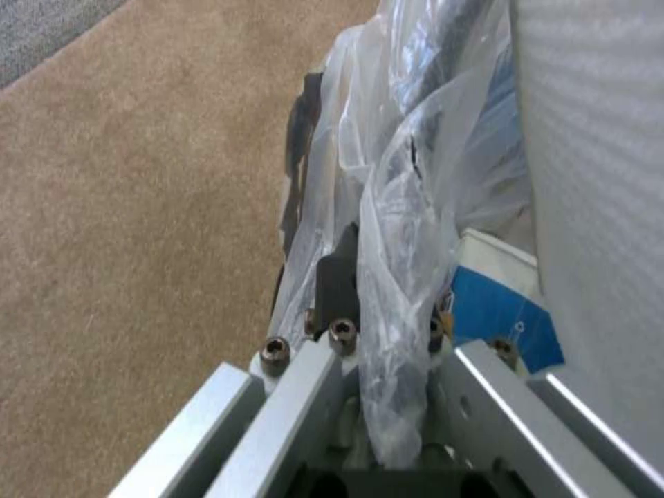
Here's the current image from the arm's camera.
Is the spot at pixel (472, 401) located more distant from the camera compared to the spot at pixel (297, 55)? Return a boolean. -> false
Is the spot at pixel (63, 252) located more distant from the camera compared to the spot at pixel (108, 83)? Return a boolean. -> false
Is the spot at pixel (30, 196) located more distant from the camera compared to the spot at pixel (77, 62)? Return a boolean. -> false
Where along the depth axis is the spot at pixel (229, 209), counting from the camera? -> That's 439 millimeters.
Checking: how far is the spot at pixel (472, 401) from the spot at pixel (297, 55)? -> Estimated: 611 millimeters.
Now find how far the spot at pixel (77, 62) is from the spot at pixel (30, 196). -> Around 180 millimeters, point to point.
Find the distance between the spot at pixel (229, 209) and the spot at pixel (108, 83). -> Estimated: 225 millimeters.
